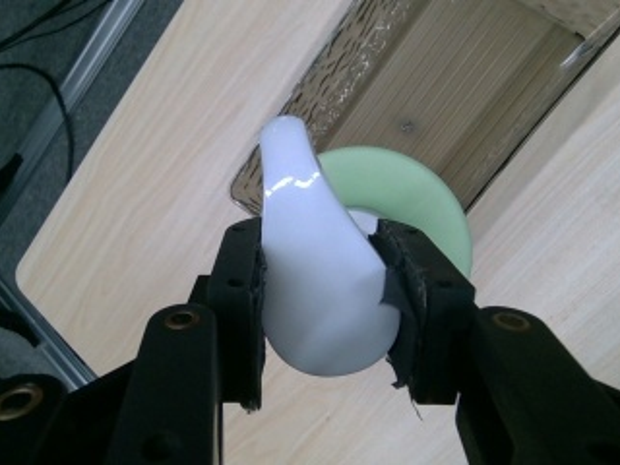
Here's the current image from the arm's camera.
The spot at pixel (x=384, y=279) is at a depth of 9.4 cm.
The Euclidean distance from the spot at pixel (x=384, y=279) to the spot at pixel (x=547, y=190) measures 31.4 cm.
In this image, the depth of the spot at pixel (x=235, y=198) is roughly 33.2 cm.
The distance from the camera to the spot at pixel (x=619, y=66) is 33.4 cm.
